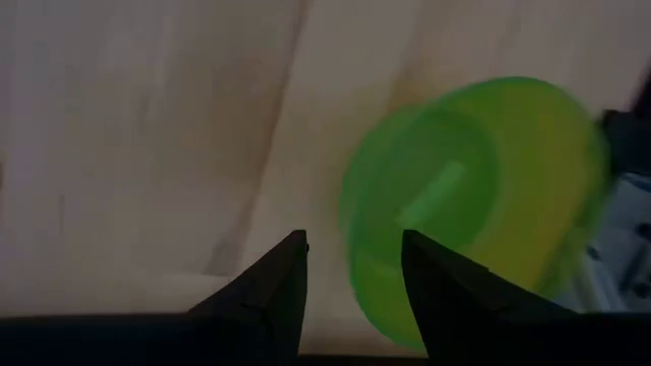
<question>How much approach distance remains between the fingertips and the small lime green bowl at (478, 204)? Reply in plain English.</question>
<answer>Along where the gripper points, the separation between its tips and the small lime green bowl at (478, 204) is 7.1 cm.</answer>
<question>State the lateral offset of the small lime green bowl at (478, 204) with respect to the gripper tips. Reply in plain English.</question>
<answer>The lateral shift required before the jaws line up with the small lime green bowl at (478, 204) is 7.3 cm to the right.</answer>
